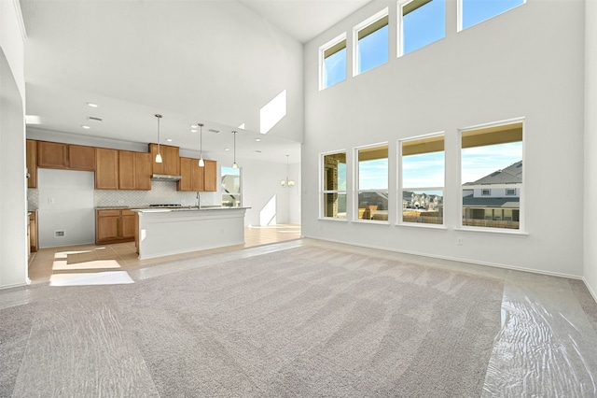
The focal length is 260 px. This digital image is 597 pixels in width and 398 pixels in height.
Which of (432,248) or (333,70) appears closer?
(432,248)

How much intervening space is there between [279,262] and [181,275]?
155 cm

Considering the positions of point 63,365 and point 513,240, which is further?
point 513,240

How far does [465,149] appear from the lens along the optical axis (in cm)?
467

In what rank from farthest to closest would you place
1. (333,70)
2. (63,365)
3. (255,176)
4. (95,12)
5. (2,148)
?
(255,176) > (333,70) > (95,12) > (2,148) > (63,365)

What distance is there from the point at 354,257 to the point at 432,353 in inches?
120

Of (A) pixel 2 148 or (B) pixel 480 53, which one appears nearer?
(A) pixel 2 148

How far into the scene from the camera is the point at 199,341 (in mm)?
2039

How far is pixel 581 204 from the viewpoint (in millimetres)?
3539

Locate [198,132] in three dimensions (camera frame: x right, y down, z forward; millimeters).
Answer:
(-2488, -1655, 6395)

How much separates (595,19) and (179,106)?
605cm

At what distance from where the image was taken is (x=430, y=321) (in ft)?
7.72

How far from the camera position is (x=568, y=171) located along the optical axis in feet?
11.9

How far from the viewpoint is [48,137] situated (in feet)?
20.5

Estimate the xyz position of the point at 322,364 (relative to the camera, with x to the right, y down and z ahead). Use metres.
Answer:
(0.16, 1.12, 1.75)

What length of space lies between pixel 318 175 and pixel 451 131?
3.36 metres

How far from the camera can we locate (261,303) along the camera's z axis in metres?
2.80

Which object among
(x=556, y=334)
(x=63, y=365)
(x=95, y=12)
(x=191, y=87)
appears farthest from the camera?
(x=191, y=87)

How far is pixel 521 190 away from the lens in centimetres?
404

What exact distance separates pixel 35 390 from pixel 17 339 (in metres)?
0.92

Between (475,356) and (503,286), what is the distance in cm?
201

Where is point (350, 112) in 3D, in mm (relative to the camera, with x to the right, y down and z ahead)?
(1287, -2145, 6406)

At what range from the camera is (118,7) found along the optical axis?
421cm
